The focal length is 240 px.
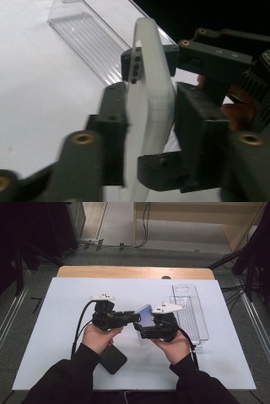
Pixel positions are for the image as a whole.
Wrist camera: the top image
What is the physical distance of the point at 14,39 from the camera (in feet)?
0.978

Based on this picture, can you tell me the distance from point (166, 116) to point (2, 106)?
0.693ft

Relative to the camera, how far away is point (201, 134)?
7.3 centimetres

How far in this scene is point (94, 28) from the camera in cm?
39.7

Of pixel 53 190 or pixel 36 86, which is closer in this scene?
pixel 53 190

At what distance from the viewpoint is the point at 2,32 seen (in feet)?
0.966

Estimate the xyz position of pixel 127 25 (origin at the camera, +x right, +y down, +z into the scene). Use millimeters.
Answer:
(-15, -145, 456)

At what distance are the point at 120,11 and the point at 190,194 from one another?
0.360 metres

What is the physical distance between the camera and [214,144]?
7.4 cm

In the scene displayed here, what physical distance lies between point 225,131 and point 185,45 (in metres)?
0.109

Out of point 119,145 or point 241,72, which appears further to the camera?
point 241,72

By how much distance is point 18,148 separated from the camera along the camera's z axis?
0.224 m

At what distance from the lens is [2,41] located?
28.6 cm

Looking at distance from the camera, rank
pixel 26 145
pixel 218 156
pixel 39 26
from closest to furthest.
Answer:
pixel 218 156 < pixel 26 145 < pixel 39 26

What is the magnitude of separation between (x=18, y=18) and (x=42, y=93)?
5.11 inches

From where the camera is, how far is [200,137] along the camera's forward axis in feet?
0.241

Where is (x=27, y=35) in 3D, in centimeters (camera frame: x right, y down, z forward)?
(-14.5, -8.9, 31.4)

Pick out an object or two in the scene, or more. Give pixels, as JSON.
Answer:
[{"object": "case", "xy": [149, 94]}]
